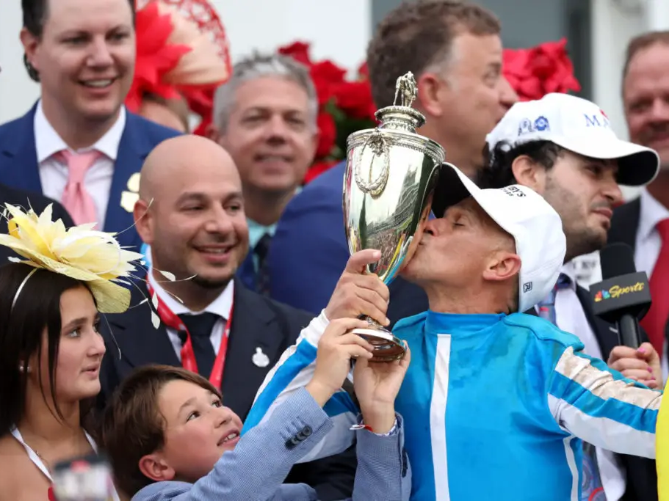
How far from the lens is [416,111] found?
7628mm

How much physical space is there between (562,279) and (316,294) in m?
1.08

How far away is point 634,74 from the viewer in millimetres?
12336

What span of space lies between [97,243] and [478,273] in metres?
1.21

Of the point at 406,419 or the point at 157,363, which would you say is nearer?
the point at 406,419

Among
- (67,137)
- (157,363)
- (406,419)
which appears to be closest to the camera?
(406,419)

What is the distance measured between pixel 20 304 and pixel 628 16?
45.7 ft

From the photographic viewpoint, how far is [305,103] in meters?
13.0

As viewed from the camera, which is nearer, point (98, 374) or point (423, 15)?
point (98, 374)

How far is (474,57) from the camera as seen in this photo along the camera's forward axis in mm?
11184

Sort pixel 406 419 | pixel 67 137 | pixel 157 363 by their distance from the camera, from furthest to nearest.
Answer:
pixel 67 137
pixel 157 363
pixel 406 419

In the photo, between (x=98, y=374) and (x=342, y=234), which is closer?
(x=98, y=374)

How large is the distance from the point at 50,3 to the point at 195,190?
1.75m

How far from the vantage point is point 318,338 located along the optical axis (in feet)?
25.1

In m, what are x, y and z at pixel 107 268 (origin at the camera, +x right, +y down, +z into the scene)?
(-0.68, 0.06, 8.34)

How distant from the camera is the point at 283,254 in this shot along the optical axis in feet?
35.3

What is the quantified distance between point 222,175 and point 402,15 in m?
1.69

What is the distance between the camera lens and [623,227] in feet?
39.1

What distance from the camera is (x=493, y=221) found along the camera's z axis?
311 inches

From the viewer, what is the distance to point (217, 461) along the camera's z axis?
7.63 meters

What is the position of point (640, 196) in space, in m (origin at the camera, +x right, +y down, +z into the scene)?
(1.35, -0.24, 12.18)

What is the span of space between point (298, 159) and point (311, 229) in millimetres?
2464

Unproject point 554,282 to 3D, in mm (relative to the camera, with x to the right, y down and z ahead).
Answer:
(634, 93, 7981)
